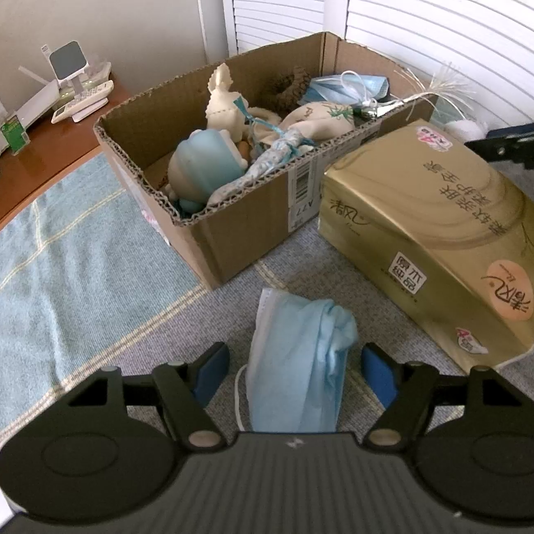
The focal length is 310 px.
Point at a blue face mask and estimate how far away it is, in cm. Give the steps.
Position in the image: (303, 340)
Opposite edges: (250, 357), (344, 375)
Size in the image = sqrt((344 - 250)**2 + (375 - 357)**2) = 96 px
Physical size ~ 4.3 cm
Distance from the camera = focal length * physical size / size in the image = 310 * 4.3 / 96 = 13.9 cm
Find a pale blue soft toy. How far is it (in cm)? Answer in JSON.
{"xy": [206, 162], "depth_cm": 16.2}
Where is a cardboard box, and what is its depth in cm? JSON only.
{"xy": [438, 229], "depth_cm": 12.8}
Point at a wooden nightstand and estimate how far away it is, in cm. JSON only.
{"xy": [59, 145], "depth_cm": 36.5}
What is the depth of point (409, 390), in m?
0.08
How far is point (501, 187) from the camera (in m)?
0.14
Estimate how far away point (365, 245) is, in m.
0.16
